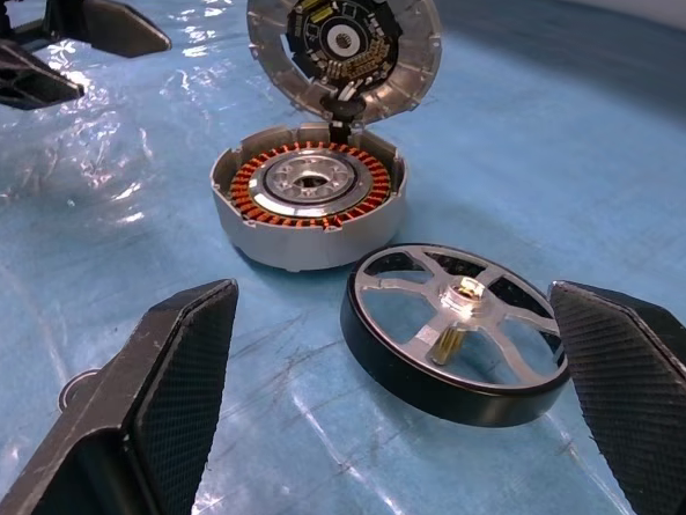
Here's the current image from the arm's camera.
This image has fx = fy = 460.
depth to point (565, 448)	0.151 m
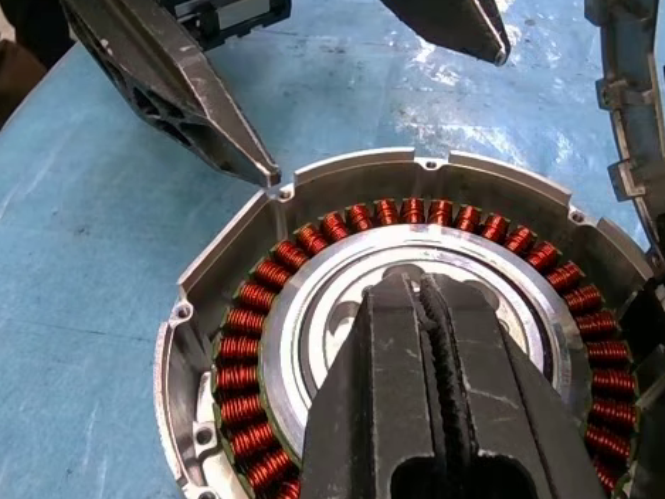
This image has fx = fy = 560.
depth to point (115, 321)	0.142 m
